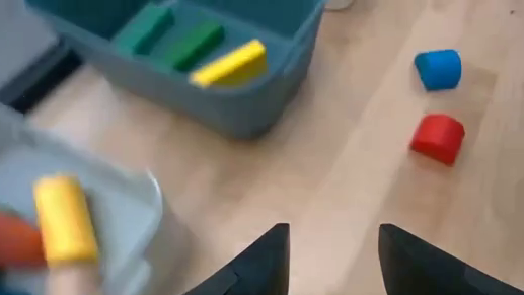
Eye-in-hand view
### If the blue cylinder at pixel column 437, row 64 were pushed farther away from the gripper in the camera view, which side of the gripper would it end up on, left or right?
right

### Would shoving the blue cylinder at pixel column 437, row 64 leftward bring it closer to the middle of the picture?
yes

